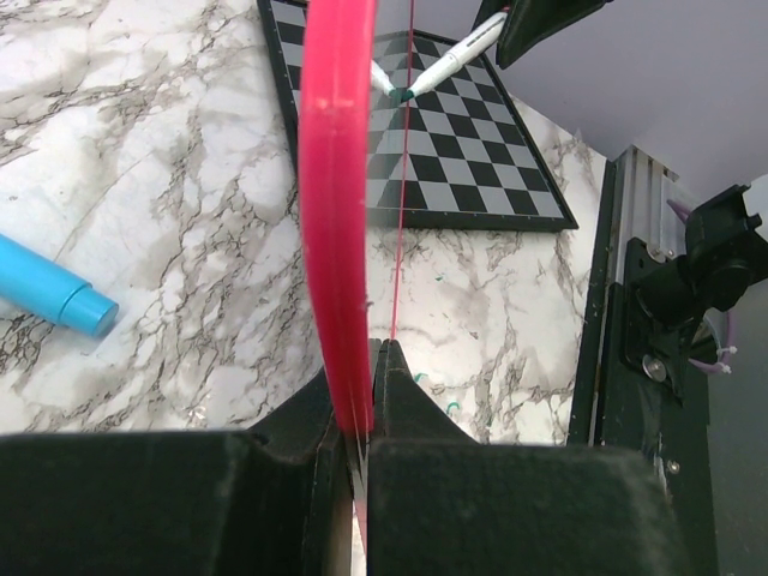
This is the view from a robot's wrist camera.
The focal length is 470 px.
Question: How much jaw opening does the cap require in millimetres? No need to be exact.
Answer: 27mm

Question: i need the depth for the marker at (486, 33)
I need it in millimetres. No need to be exact.
Answer: 224mm

